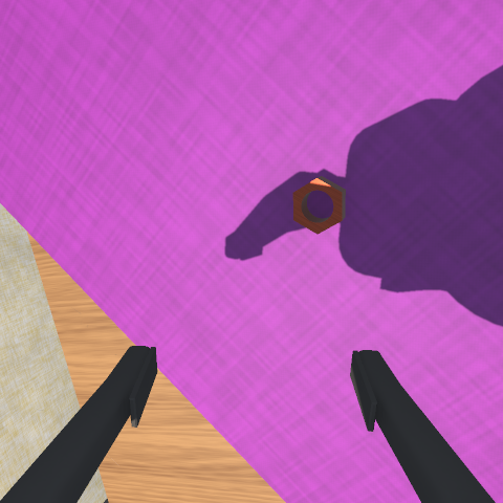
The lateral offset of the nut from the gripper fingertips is 2 centimetres to the right.
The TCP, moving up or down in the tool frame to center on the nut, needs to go 3 centimetres up.
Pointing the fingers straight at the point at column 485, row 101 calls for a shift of 8 centimetres to the right and 8 centimetres up.
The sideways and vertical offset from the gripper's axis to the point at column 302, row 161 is 2 centimetres to the right and 5 centimetres up.
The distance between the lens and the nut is 17 centimetres.
